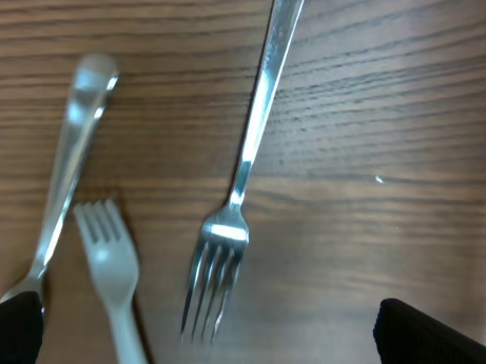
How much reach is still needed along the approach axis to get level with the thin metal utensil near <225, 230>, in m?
0.076 m
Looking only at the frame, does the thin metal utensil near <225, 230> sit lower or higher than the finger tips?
higher
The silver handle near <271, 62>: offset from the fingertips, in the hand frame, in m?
right 0.029 m, up 0.055 m and forward 0.095 m
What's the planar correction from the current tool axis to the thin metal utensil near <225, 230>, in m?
right 0.008 m and down 0.024 m
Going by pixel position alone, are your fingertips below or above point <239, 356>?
above
